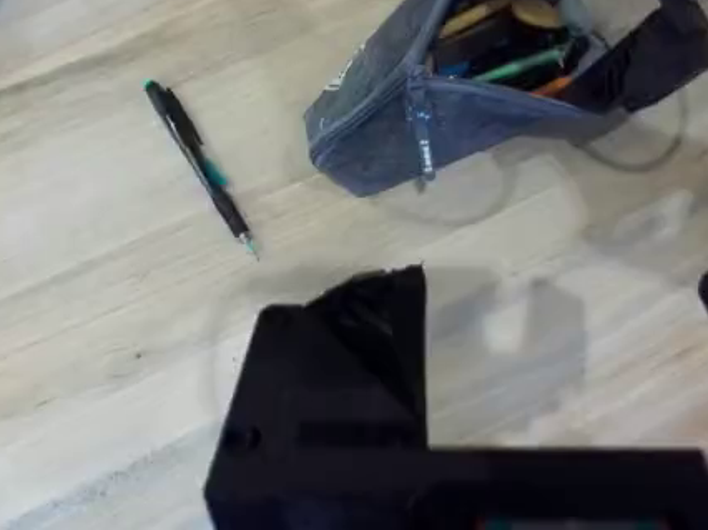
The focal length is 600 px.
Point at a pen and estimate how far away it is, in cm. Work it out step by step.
Location: (178, 123)
Edges: (153, 82), (255, 247)
Span in the image = sqrt((255 - 153)^2 + (247 - 82)^2) = 194 px
Real span: about 13.7 cm
Distance from the camera = focal length * real span / span in the image = 600 * 13.7 / 194 = 42.4 cm
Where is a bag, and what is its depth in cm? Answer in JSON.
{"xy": [401, 120], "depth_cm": 38.4}
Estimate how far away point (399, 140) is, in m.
0.399
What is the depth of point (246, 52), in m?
0.449
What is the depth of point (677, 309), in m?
0.465
